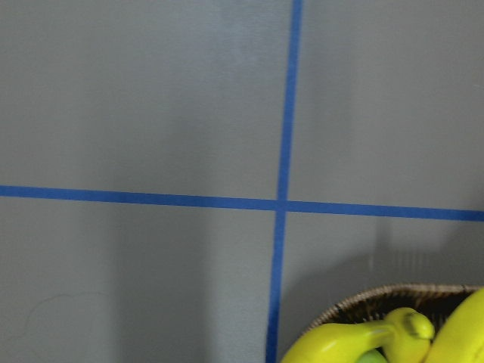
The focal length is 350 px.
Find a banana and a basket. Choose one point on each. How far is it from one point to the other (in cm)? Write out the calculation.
Banana: pixel (331, 343), depth ≈ 25.7 cm
Basket: pixel (434, 300), depth ≈ 29.5 cm
Offset in the image plane ≈ 9.9 cm
Depth offset = 29.5 - 25.7 = 3.8 cm
Total distance = √(offset in the image plane² + depth offset²) = √(9.9² + 3.8²) = 10.6 cm
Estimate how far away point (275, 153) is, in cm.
32.8
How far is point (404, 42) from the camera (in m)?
0.327
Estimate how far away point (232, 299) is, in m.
0.327
